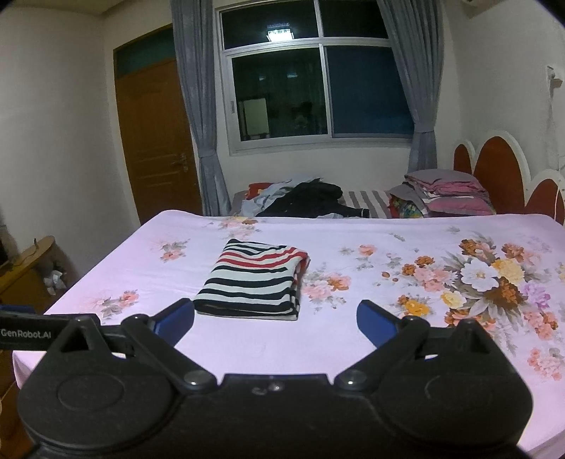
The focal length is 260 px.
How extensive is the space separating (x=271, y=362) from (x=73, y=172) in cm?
236.8

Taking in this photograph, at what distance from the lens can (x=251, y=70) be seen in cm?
190.5

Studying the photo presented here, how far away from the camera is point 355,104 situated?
1.918 metres

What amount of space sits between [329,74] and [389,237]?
5.737 ft

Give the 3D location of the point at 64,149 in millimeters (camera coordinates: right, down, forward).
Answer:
(-1825, -785, 1593)

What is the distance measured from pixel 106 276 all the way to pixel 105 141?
7.152ft

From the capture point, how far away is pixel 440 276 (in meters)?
0.550

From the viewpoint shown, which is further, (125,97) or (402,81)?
(125,97)

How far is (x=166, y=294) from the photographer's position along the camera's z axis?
1.935ft

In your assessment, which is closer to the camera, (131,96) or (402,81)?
(402,81)

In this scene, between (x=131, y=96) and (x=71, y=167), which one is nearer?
(x=71, y=167)

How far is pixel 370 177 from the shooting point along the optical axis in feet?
6.798

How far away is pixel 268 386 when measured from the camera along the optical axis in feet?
0.179

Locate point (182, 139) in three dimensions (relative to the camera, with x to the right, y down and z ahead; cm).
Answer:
(-85.5, -91.0, 212.9)

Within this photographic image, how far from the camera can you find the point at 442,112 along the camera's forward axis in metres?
1.719

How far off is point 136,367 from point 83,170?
2.596 meters

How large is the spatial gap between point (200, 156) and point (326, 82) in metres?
1.242

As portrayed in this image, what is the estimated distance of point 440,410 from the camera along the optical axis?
0.039m

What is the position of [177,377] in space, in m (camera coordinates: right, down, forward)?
(-0.025, 0.033, 0.055)

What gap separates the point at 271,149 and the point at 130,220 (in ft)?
5.628

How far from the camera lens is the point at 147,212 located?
8.208ft
